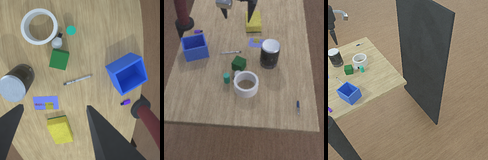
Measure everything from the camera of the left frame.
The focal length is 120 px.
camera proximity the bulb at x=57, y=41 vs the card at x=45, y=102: the bulb
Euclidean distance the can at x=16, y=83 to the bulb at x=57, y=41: 14.9cm
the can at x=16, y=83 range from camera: 25.6cm
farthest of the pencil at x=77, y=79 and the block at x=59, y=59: the pencil
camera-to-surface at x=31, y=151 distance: 50.8cm
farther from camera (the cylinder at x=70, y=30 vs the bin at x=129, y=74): the bin
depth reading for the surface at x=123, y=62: 34.2cm
